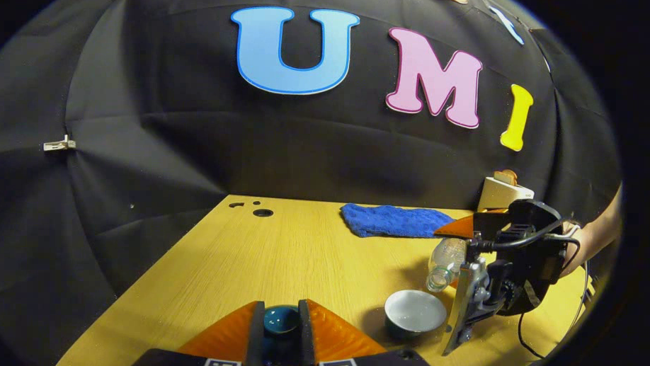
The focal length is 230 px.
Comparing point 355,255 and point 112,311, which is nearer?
point 112,311

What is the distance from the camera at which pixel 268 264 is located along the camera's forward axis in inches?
13.63

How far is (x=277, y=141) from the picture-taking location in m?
0.592

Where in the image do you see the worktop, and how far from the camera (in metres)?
(276, 260), 0.365 metres

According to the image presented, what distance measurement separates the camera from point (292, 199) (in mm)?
689

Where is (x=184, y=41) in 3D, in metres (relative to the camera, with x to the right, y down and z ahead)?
(-0.341, -0.455, 0.403)

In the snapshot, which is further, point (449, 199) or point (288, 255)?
point (449, 199)

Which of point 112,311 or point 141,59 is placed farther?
point 141,59

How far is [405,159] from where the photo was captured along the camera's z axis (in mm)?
659

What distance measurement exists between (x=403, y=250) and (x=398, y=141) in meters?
0.355

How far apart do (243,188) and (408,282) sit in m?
0.537

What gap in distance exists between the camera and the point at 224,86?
1.615ft

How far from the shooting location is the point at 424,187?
707 millimetres

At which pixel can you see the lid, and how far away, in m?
(281, 320), 0.107 m

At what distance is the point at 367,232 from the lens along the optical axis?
50.8 cm

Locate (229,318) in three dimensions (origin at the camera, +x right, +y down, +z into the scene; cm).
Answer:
(-4.9, 8.6, 9.6)

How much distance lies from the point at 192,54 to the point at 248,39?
0.159 m

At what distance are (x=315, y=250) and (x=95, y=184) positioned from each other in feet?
1.942

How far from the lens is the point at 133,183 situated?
45.8cm
